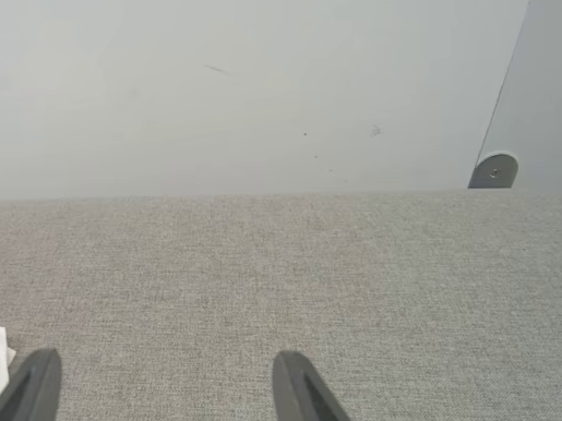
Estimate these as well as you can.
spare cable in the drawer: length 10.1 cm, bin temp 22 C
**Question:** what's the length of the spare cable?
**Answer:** 10.1 cm

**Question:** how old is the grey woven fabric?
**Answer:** Can't tell from a photo.

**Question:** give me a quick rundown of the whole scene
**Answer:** A grey woven fabric surface fills the lower half, with a plain pale panel with a few marks behind it. There's a small grey rounded fitting at the upper right and a bit of something white at the left edge. Two grey gripper fingers poke in from the bottom, with nothing between them.

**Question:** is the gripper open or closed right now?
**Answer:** Open, fingers spread apart.

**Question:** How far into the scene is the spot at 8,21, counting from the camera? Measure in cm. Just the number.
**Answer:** 45.0

